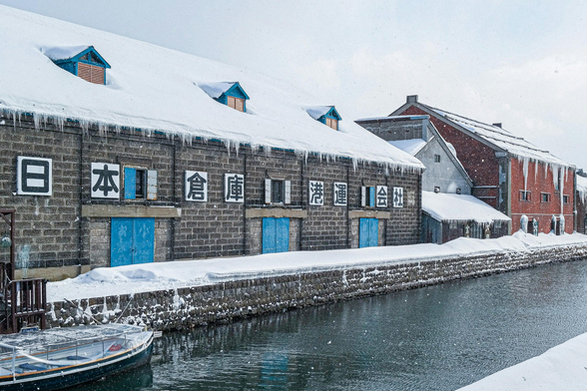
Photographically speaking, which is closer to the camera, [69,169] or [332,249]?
[69,169]

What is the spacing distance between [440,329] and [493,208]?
25856mm

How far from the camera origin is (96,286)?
15.6 metres

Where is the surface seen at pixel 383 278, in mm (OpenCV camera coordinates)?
(3528, 3265, 24819)

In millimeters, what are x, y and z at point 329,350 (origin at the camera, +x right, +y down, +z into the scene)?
(878, 3751, 15233)

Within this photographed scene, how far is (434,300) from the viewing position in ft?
76.6

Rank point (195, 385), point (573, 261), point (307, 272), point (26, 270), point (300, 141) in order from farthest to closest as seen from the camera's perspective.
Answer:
point (573, 261)
point (300, 141)
point (307, 272)
point (26, 270)
point (195, 385)

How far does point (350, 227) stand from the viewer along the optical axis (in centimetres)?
2883

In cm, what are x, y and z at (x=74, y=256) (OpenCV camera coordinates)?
(-624, 175, 1770)

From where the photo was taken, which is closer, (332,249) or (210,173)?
(210,173)

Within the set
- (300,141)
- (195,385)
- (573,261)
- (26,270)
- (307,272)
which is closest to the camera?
(195,385)

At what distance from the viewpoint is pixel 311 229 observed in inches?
1049

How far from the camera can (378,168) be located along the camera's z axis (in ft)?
99.8

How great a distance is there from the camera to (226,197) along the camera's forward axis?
886 inches

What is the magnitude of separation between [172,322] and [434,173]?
85.7 ft

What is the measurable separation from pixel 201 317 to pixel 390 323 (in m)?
5.67

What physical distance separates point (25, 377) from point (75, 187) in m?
7.70

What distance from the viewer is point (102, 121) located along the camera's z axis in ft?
59.3

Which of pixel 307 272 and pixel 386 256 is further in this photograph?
pixel 386 256

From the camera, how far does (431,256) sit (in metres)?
28.5

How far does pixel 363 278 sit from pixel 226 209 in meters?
5.81

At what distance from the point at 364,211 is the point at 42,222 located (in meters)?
16.2

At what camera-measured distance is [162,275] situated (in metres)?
17.0
